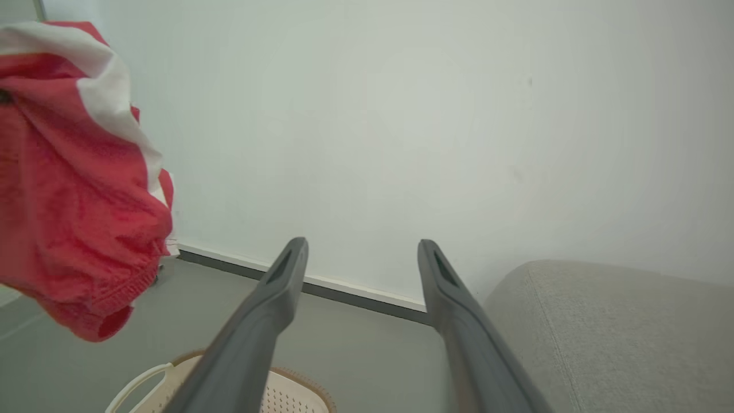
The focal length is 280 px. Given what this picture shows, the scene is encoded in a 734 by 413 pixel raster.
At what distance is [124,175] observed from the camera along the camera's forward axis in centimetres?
18.2

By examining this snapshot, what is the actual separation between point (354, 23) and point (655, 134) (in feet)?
1.85

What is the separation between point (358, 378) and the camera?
2.010 ft

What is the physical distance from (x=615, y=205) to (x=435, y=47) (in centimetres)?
44.7

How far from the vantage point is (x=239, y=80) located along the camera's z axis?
2.039ft

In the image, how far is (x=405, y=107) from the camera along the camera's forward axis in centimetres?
54.8

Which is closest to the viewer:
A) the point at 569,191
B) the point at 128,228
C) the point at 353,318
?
the point at 128,228

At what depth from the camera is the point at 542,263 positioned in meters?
0.46

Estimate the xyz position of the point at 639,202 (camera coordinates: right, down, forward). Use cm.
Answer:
(51.3, -5.4, 49.4)

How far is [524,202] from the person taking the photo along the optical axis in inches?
21.92

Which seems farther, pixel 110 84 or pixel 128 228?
pixel 128 228

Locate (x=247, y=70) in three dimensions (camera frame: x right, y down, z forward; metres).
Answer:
(-0.260, -0.355, 0.607)

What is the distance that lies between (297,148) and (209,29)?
31.7 centimetres

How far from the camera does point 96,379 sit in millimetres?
565

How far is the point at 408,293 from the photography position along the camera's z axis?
73.9cm

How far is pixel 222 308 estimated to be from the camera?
2.530ft

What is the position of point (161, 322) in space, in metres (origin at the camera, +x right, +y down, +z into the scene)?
(-0.528, 0.237, 0.712)

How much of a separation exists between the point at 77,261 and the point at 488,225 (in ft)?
2.04

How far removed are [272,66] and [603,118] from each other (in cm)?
64.2

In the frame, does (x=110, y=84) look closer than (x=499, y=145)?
Yes

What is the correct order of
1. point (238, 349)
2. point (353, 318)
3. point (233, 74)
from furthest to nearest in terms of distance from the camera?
point (353, 318) > point (233, 74) > point (238, 349)

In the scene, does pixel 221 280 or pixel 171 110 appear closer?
pixel 171 110

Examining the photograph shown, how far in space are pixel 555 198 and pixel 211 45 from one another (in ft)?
2.63
